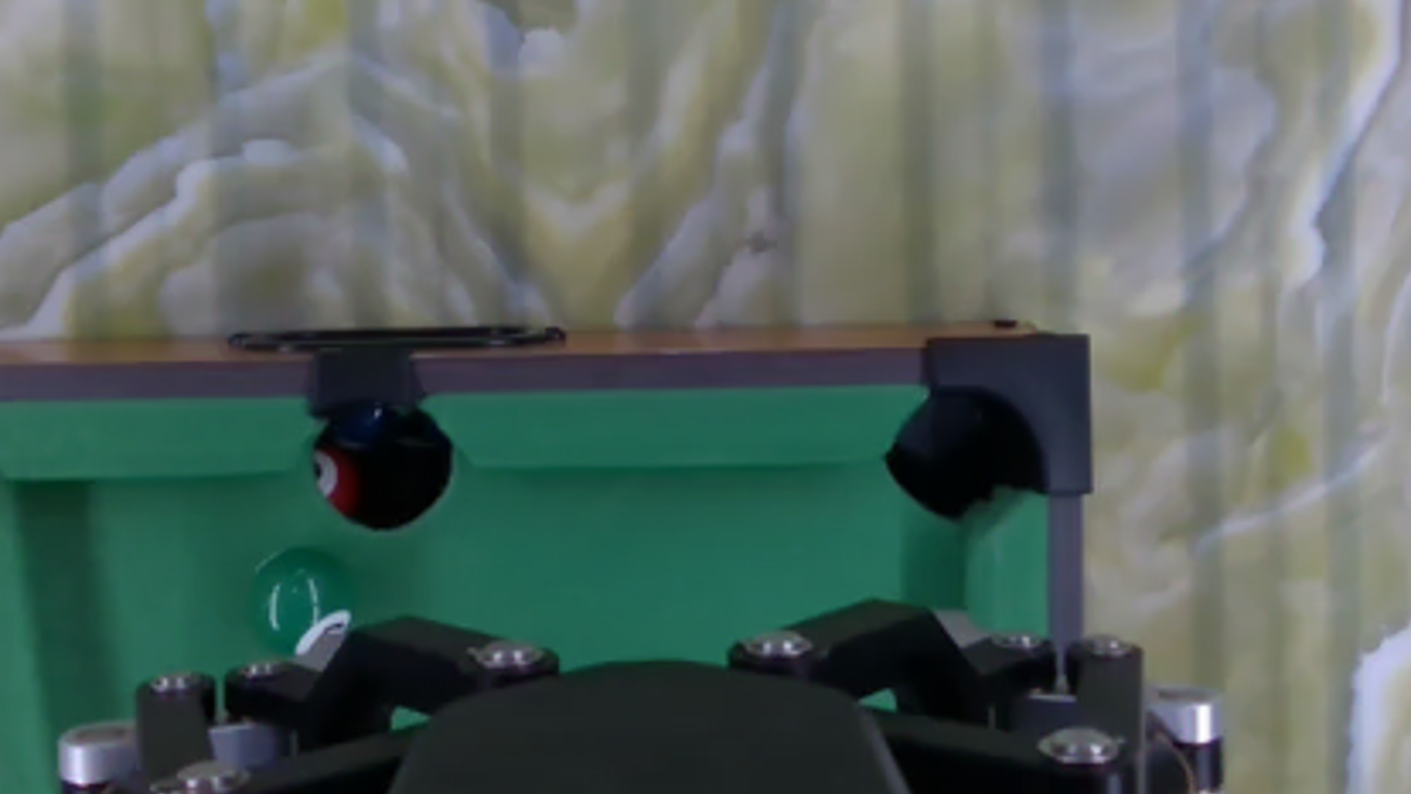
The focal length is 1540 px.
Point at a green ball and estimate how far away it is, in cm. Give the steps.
Pixel: (305, 584)
Edges: (253, 603), (352, 603)
Size in the image = 352 - 253 = 99 px
Actual size ≈ 2.3 cm
Depth = focal length × actual size / size in the image = 1540 × 2.3 / 99 = 35.8 cm
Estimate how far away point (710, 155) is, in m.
0.45
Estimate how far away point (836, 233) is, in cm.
44.7
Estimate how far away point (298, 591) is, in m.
0.37
